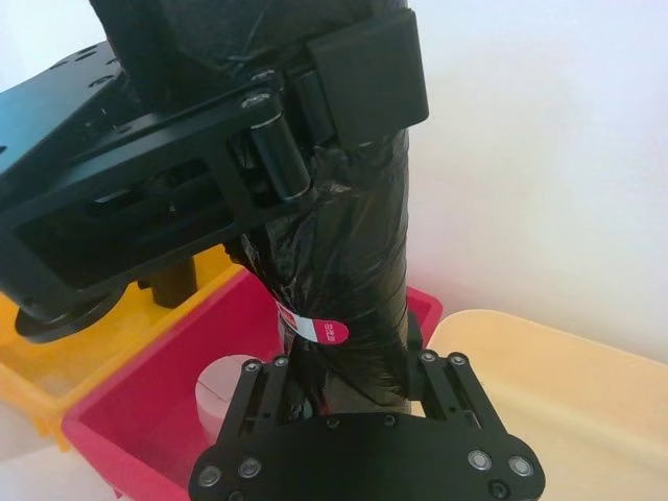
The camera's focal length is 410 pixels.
How far away does the bag near (344, 261) sit from the point where this was shot? Use a full sentence.
Answer:
Measured from the camera, the bag near (344, 261) is 0.10 meters away.
How far apart, point to point, are the spot at (586, 410) and the bag near (344, 261)? Use a full sentence.
Answer:
The actual distance between the spot at (586, 410) and the bag near (344, 261) is close to 0.34 meters.
When you look at this picture and think about how far things are from the camera, which would you say is nearer, the spot at (77, 26) or the spot at (319, 453)? Use a full sentence.
Answer:
Between the spot at (319, 453) and the spot at (77, 26), the nearer to the camera turns out to be the spot at (319, 453).
What distance is the spot at (281, 174) from the camera at? Use a full sentence.
Answer:
Along the camera's viewing axis, the spot at (281, 174) is 0.08 meters out.
Quick one: depth of the spot at (586, 410)? Use a full sentence.
Answer:
The scene depth at the spot at (586, 410) is 0.34 meters.
